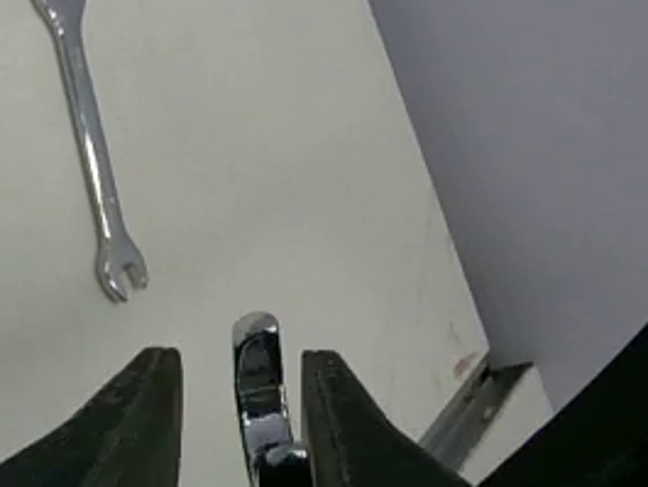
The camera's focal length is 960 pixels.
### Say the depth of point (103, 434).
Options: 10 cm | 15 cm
10 cm

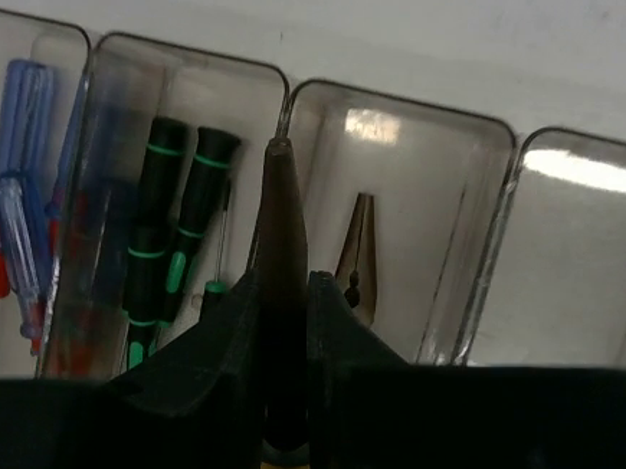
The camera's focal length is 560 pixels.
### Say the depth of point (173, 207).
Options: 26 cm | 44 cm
26 cm

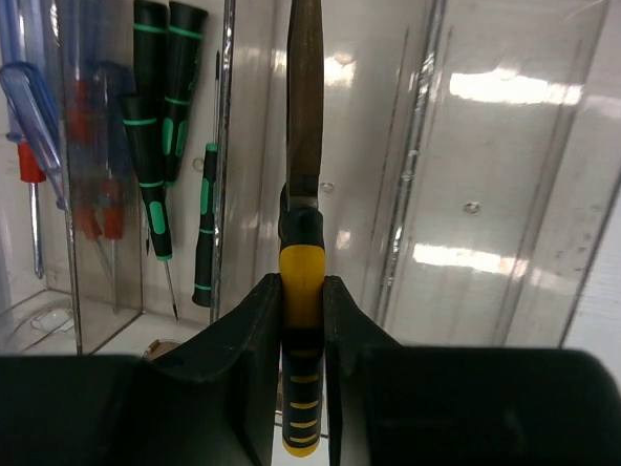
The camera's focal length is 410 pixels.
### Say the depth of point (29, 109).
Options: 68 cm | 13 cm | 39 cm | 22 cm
22 cm

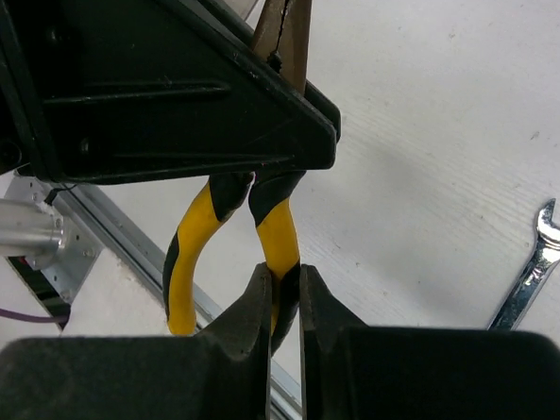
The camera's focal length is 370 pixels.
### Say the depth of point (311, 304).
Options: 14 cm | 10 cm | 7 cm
10 cm

